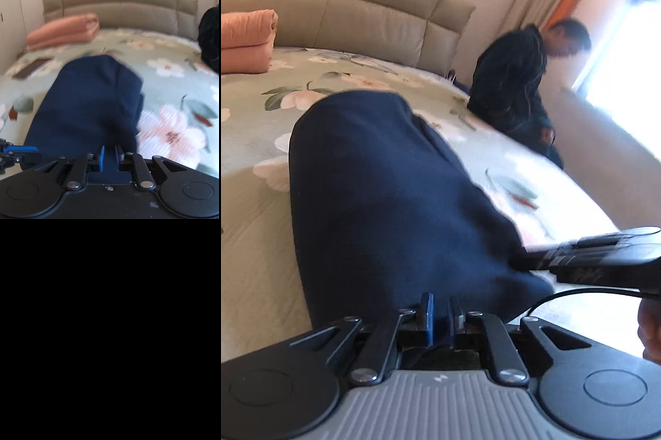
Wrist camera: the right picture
Tell me by how much pixel x=457, y=56 is farther from the camera than the beige padded headboard seen at x=374, y=29. (Unit: cm) Answer in JSON.
=> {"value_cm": 59.6}
please estimate depth for pixel x=398, y=43
(Unit: cm) Answer in JSON.
=> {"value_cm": 124.1}
Looking at this photo, what's the depth of pixel x=635, y=165 in cm? Answer in JSON.
=> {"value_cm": 122.8}
Depth estimate for pixel x=366, y=216, please. (Unit: cm) Answer in JSON.
=> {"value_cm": 18.3}
For this image, determine the depth of pixel x=332, y=69. (Unit: cm) Answer in JSON.
=> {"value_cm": 79.4}
Say the depth of pixel x=544, y=202. (Unit: cm) Answer in JSON.
=> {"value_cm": 60.7}
Find the distance between pixel x=254, y=106 and the camera. (Unit: cm) Answer in JSON.
=> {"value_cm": 40.4}
Estimate, in the real 3D scene, the distance from the beige padded headboard seen at x=374, y=29 to pixel x=635, y=165. (Unit: cm) Answer in JSON.
=> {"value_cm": 173.7}
